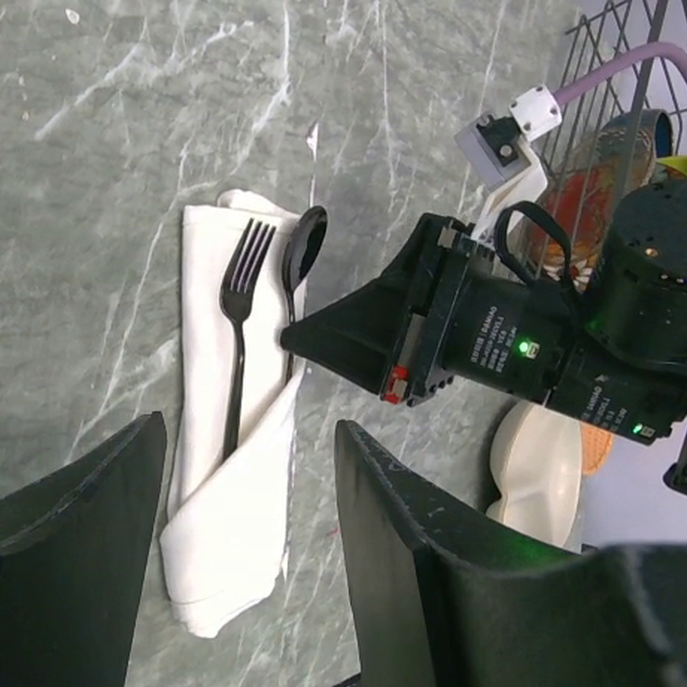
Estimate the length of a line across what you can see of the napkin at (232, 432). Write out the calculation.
Actual span: about 26.5 cm
Opposite edges: (218, 630), (251, 192)
Span in pixels = sqrt((251 - 218)^2 + (630 - 192)^2) = 439 px
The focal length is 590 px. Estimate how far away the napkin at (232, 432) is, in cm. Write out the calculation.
Distance from the camera = focal length * actual span / span in pixels = 590 * 26.5 / 439 = 35.6 cm
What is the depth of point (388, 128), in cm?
46.6
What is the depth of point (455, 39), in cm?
52.2
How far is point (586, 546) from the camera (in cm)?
86.9
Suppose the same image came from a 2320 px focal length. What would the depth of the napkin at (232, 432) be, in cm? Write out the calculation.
Distance from the camera = focal length * actual span / span in pixels = 2320 * 26.5 / 439 = 140.0 cm
